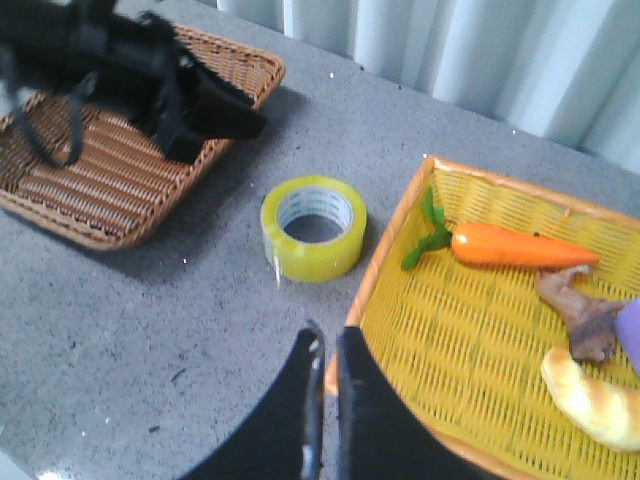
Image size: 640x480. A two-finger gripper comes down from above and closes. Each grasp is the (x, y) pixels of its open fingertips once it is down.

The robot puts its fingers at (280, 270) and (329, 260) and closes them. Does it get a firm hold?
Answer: No

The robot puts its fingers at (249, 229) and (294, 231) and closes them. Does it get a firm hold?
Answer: Yes

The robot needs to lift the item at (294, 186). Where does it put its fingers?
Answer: [[253, 230], [290, 230]]

